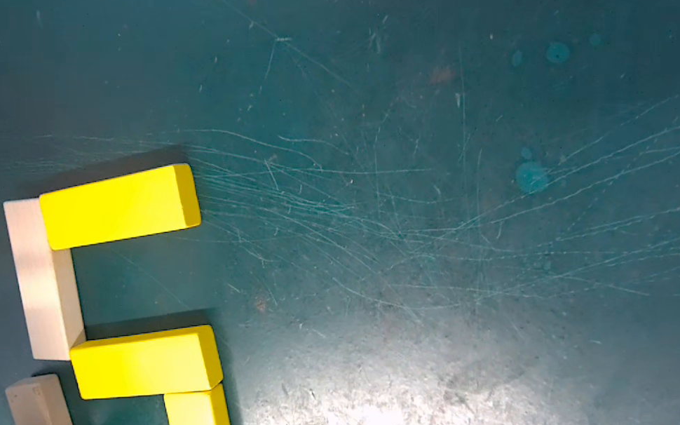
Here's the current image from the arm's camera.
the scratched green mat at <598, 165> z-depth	196 mm
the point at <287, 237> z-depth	231 mm
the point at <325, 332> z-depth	229 mm
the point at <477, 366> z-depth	211 mm
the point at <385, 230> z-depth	218 mm
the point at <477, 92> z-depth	206 mm
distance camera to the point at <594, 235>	197 mm
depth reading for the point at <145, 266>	253 mm
